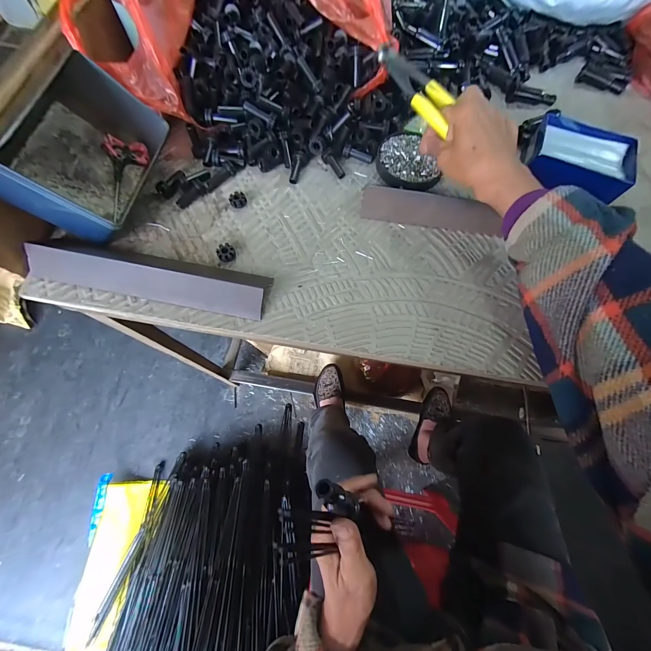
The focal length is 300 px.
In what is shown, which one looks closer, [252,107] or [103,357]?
[252,107]

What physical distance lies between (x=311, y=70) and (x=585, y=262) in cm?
35.9

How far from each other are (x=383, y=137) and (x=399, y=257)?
0.169 meters

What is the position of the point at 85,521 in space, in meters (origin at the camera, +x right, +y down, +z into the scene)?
(-0.784, 0.642, 0.969)

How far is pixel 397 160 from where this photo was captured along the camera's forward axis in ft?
1.234

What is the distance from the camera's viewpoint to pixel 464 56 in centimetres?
43.4

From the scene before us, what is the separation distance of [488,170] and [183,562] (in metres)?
1.062

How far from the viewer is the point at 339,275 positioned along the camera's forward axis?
32.3cm

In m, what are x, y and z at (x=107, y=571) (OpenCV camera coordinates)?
(-0.656, 0.740, 0.893)

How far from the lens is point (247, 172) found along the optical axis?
0.370m

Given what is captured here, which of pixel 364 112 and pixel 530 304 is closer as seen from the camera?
pixel 530 304

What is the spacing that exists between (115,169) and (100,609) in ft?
3.966

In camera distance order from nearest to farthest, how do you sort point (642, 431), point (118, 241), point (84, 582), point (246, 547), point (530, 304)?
point (642, 431), point (530, 304), point (118, 241), point (246, 547), point (84, 582)

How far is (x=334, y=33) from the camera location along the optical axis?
1.201 ft

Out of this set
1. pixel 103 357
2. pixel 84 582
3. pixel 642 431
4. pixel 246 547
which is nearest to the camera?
pixel 642 431

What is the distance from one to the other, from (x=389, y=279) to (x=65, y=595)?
1.305 m

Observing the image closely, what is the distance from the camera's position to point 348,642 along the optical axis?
24.6 centimetres

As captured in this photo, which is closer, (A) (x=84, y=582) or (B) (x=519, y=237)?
(B) (x=519, y=237)

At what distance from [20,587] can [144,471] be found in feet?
1.601

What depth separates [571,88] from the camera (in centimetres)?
46.5

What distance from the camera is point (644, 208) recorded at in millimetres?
385

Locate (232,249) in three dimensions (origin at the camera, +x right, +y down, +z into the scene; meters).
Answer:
(-0.100, -0.081, 0.318)

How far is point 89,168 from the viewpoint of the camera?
31.8 centimetres
